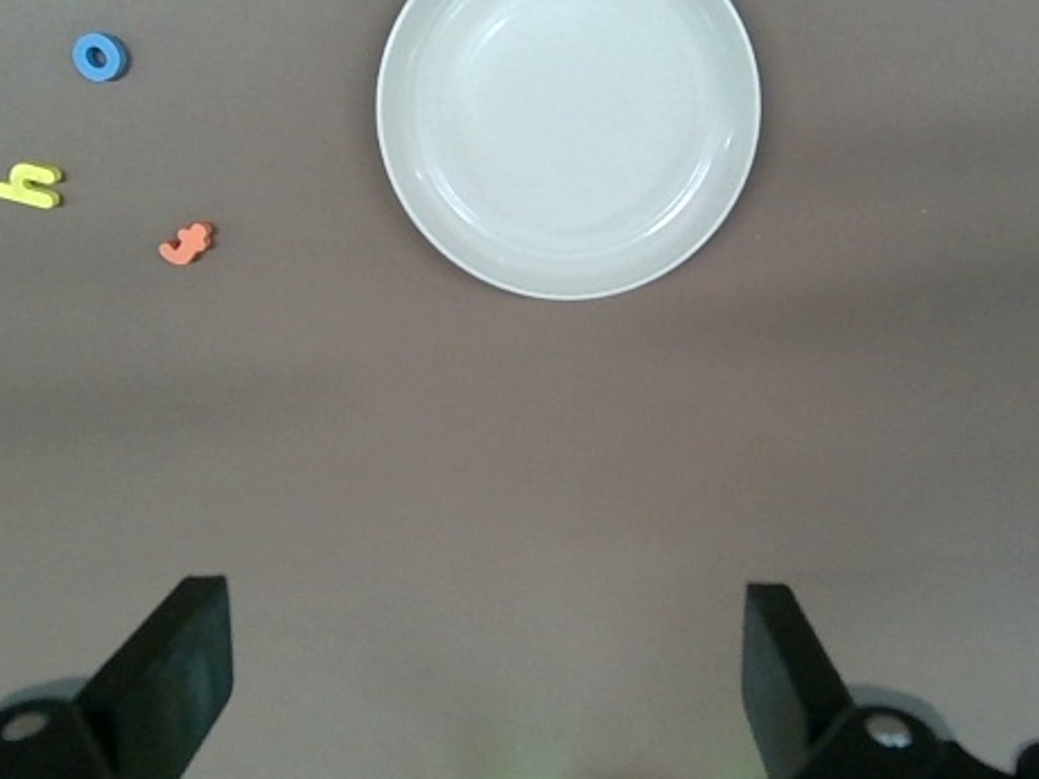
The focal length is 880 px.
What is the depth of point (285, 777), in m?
0.631
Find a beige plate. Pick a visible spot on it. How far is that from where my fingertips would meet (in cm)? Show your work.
Where the fingertips would meet: pixel (494, 601), depth ~ 16.4 cm
Beige plate: pixel (568, 107), depth ~ 46.8 cm
Ahead = object depth - fingertip depth = 46.8 - 16.4 = 30.4 cm
Right of the fingertips ~ 1.9 cm
Down from the fingertips ~ -15.4 cm
Straight-line distance = sqrt(ahead**2 + right**2 + down**2) = sqrt(30.4**2 + 1.9**2 + (-15.4)**2) = 34.1 cm
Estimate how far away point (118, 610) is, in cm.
58.5
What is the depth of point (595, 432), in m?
0.535
